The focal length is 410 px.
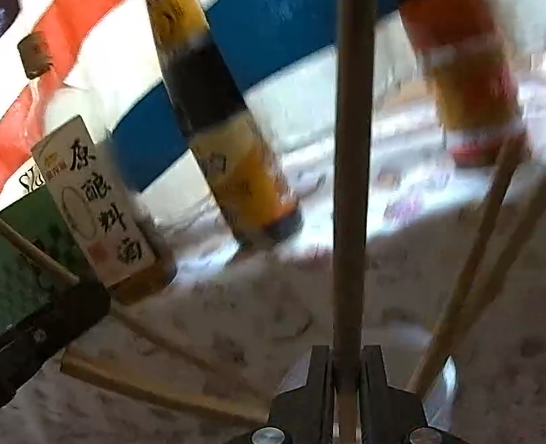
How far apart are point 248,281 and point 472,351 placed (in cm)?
17.0

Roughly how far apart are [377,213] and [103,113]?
0.244 m

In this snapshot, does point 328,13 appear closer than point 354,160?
No

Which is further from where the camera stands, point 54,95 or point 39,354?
point 54,95

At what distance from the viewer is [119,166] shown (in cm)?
33.2

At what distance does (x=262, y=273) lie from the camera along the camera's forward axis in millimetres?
283

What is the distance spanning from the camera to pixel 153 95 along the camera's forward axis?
323 millimetres

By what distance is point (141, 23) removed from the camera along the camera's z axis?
0.300 meters

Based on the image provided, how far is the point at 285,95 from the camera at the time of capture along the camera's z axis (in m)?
0.233

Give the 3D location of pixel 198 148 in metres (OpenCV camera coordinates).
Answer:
(-0.056, -0.054, 0.299)

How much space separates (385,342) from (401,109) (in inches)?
8.87

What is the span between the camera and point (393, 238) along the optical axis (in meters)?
0.247

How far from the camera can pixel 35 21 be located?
1.016 feet

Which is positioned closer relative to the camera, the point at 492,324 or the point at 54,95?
the point at 492,324

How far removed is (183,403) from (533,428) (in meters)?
0.224

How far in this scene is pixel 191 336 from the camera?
1.041ft

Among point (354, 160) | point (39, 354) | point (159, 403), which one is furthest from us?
point (159, 403)

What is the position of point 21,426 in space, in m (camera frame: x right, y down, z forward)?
(-0.410, 0.300, 0.497)

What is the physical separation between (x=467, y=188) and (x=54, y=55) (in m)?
0.360

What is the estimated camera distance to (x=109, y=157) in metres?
0.321

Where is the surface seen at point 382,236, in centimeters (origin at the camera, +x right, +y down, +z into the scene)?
(6.8, 0.9, 25.0)

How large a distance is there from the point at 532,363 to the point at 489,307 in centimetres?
6.9

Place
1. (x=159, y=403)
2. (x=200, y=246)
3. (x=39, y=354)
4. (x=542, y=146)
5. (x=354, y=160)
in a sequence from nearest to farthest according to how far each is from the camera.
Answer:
(x=354, y=160), (x=39, y=354), (x=159, y=403), (x=542, y=146), (x=200, y=246)
